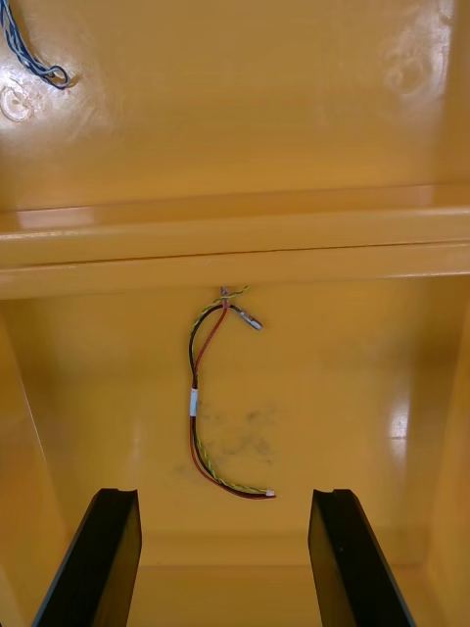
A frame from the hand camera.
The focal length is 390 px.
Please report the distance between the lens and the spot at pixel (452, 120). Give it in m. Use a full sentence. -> From the lens, the spot at pixel (452, 120) is about 0.204 m away.
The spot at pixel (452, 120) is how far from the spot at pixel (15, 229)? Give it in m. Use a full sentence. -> A straight line from the spot at pixel (15, 229) to the spot at pixel (452, 120) would be 0.229 m long.
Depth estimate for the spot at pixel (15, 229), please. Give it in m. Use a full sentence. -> The z-distance from the camera to the spot at pixel (15, 229) is 0.177 m.
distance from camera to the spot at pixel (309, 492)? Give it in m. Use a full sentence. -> The photo places the spot at pixel (309, 492) at a depth of 0.295 m.
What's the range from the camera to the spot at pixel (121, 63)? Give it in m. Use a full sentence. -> The scene depth at the spot at pixel (121, 63) is 0.199 m.
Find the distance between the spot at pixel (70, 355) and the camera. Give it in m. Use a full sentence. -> The spot at pixel (70, 355) has a depth from the camera of 0.261 m.
